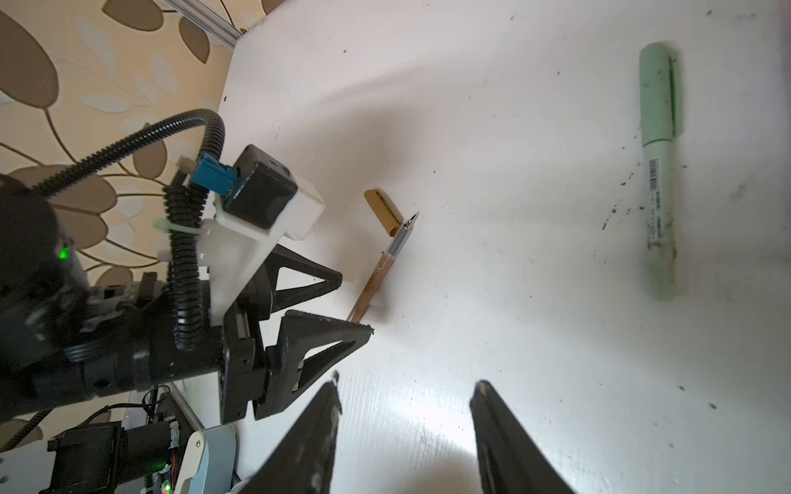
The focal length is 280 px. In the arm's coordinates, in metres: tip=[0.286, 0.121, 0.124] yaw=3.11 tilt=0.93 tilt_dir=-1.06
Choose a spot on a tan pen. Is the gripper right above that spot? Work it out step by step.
Tan pen: pixel (388, 256)
Spot straight below the gripper: (499, 362)
Gap right in the picture: about -0.091 m
Gap up in the picture: about 0.080 m
Picture right, in the arm's axes = (cos(yaw), sin(yaw)) = (cos(3.11), sin(3.11)) = (-1.000, 0.032)
Picture up, in the arm's axes = (-sin(yaw), cos(yaw)) = (-0.032, -1.000)
Move = gap right * picture right + gap up * picture up = -0.091 * (-1.000, 0.032) + 0.080 * (-0.032, -1.000) = (0.088, -0.083) m
New position = tip + move = (0.286, 0.121) + (0.088, -0.083) = (0.374, 0.038) m
Length of the move = sqrt(0.088^2 + (-0.083)^2) = 0.121 m
Lined up (within 0.02 m)? 0.121 >= 0.02, so no
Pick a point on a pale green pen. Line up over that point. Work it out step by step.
Pale green pen: pixel (660, 122)
Spot straight below the gripper: (499, 362)
Gap right in the picture: about 0.105 m
Gap up in the picture: about 0.121 m
Picture right, in the arm's axes = (cos(yaw), sin(yaw)) = (cos(3.11), sin(3.11)) = (-1.000, 0.032)
Picture up, in the arm's axes = (-sin(yaw), cos(yaw)) = (-0.032, -1.000)
Move = gap right * picture right + gap up * picture up = 0.105 * (-1.000, 0.032) + 0.121 * (-0.032, -1.000) = (-0.109, -0.118) m
New position = tip + move = (0.286, 0.121) + (-0.109, -0.118) = (0.177, 0.003) m
Length of the move = sqrt((-0.109)^2 + (-0.118)^2) = 0.161 m
Lined up before moving (within 0.02 m)? 0.161 >= 0.02, so no
